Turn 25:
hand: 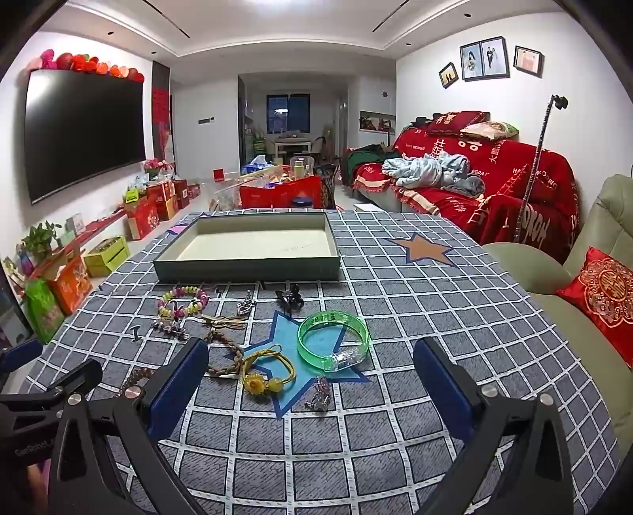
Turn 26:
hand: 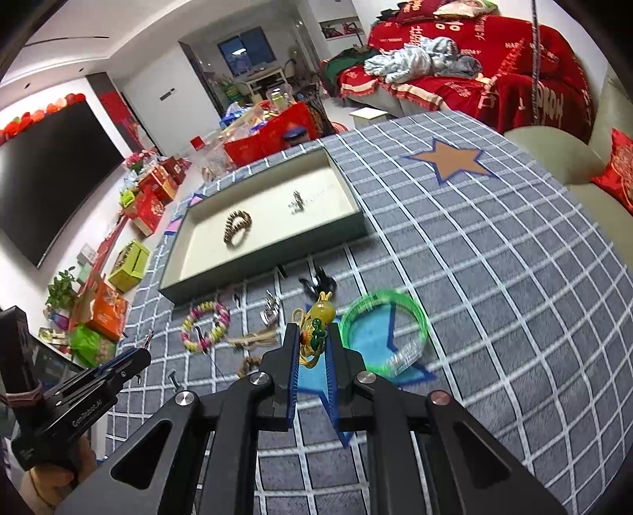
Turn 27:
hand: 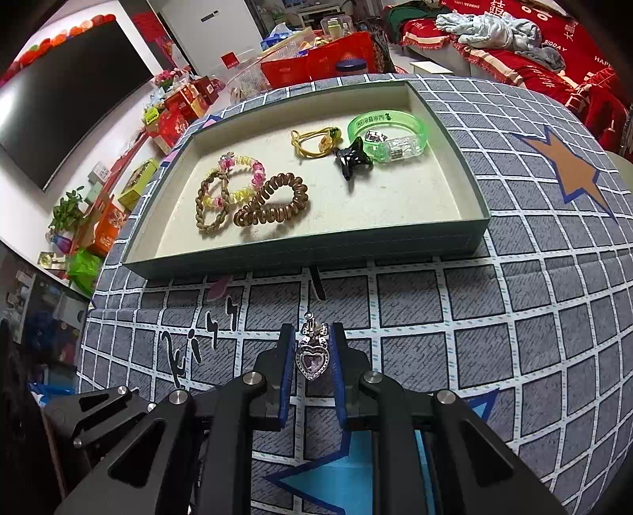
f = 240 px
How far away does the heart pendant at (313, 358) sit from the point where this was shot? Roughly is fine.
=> 5 inches.
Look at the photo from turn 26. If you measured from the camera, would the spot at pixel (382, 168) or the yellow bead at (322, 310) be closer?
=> The yellow bead at (322, 310) is the nearer one.
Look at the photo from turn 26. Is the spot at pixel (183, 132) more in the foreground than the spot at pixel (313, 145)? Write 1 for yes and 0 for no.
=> 0
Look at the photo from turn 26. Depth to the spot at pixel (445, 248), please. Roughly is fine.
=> About 9 inches from the camera.
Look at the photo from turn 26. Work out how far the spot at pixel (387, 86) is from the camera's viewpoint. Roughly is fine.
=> I'd say 47 inches.
